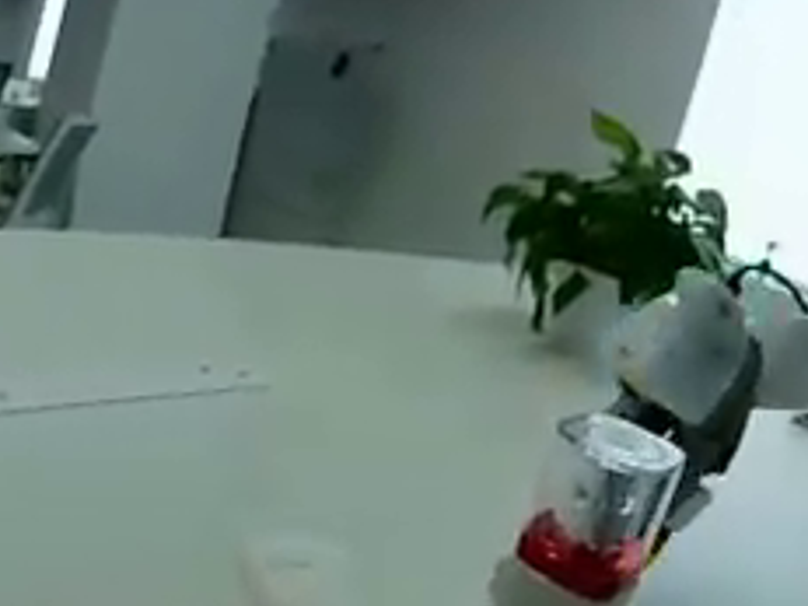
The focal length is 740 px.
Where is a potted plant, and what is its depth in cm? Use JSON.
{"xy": [592, 243], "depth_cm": 101.2}
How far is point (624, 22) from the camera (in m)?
2.562
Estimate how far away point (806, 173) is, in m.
2.294
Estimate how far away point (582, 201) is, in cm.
104.5
